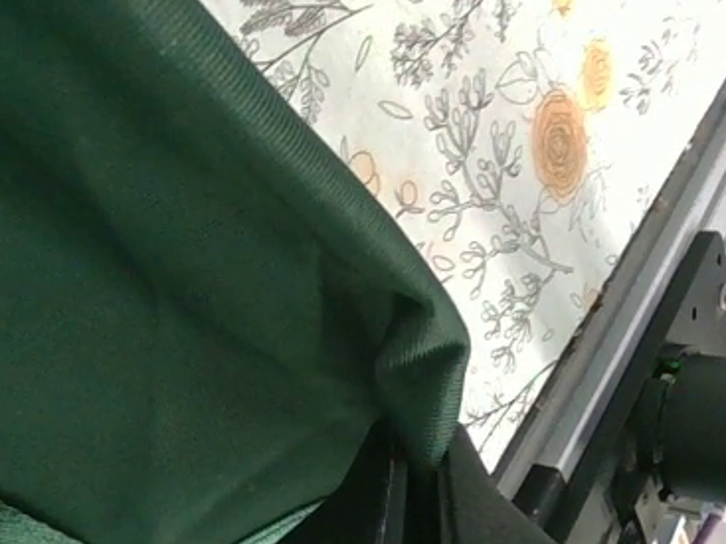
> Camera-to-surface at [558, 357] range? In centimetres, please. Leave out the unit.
30.9
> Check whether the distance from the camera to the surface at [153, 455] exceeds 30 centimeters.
No
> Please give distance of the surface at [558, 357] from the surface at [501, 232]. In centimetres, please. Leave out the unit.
6.0
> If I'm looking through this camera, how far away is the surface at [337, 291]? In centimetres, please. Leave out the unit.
16.1
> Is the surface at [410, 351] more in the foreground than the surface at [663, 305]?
Yes
